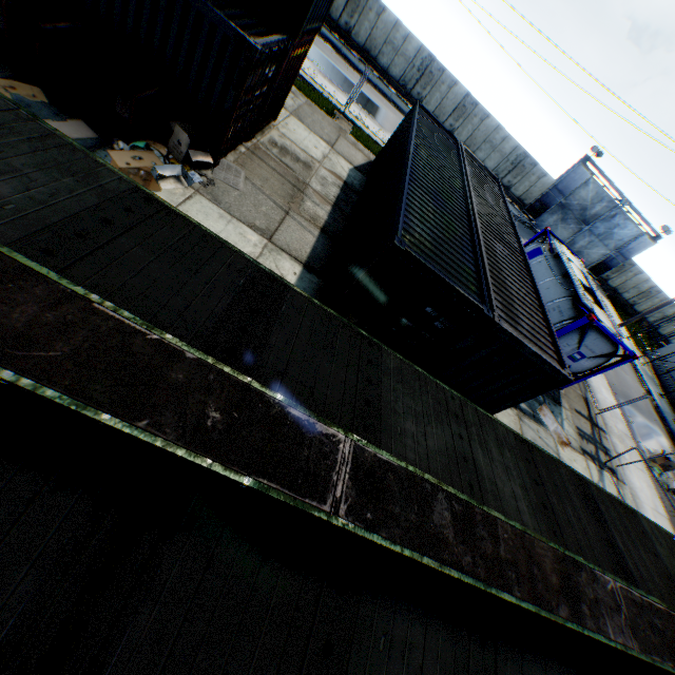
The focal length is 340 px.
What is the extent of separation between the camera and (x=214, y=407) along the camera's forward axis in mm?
1788

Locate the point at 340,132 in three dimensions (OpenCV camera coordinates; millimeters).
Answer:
(124, -9659, 15891)

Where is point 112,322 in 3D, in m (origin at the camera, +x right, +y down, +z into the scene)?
(-1.15, -0.08, 1.72)

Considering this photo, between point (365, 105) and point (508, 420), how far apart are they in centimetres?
2053

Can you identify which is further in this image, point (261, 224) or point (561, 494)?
point (261, 224)

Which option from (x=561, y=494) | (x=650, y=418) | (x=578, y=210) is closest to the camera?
(x=561, y=494)

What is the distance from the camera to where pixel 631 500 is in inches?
518

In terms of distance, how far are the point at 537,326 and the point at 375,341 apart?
6874 millimetres

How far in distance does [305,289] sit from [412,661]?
7.56 meters

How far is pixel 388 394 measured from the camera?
2992 mm

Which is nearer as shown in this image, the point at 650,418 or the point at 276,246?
the point at 276,246

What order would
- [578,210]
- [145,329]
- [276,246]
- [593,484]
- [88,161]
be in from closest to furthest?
[145,329]
[88,161]
[593,484]
[276,246]
[578,210]

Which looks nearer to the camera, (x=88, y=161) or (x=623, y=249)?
(x=88, y=161)

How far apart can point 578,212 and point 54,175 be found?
128 ft

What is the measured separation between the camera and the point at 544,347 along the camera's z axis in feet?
26.2

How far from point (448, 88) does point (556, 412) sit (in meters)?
26.4

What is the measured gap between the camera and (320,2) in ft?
29.7

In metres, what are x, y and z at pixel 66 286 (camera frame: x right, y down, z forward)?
(-1.34, -0.25, 1.68)

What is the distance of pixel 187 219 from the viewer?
9.30 ft

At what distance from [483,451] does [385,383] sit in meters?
1.27

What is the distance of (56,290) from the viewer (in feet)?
5.40

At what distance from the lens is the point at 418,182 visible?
29.8 feet

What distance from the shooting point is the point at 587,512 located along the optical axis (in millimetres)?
3891
